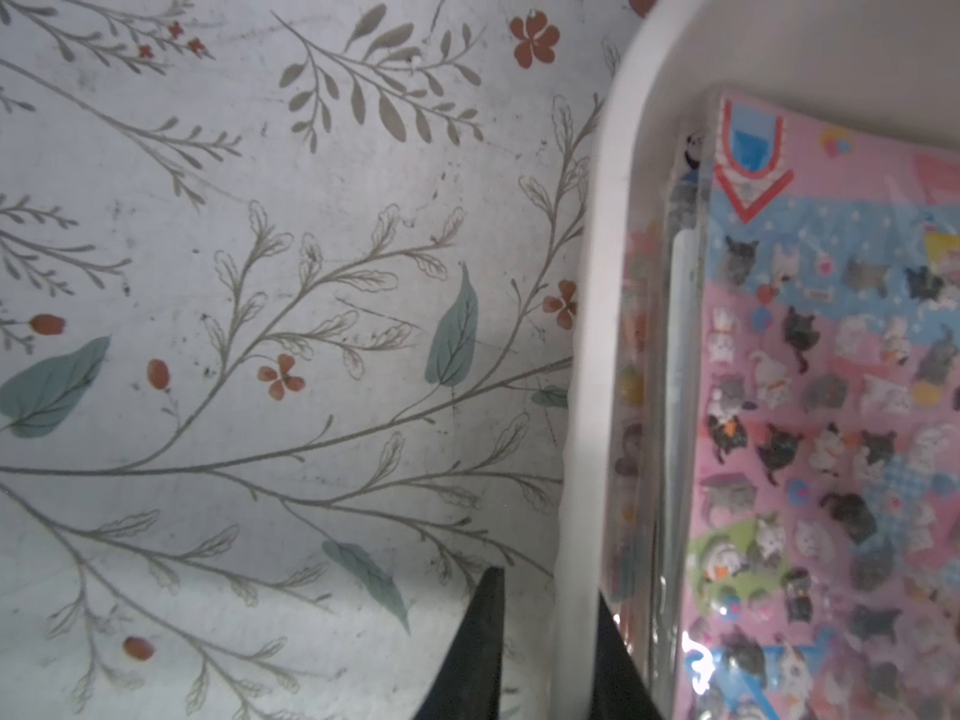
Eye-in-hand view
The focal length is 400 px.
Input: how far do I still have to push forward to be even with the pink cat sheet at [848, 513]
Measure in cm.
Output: Approximately 0.9 cm.
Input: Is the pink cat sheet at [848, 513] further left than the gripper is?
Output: no
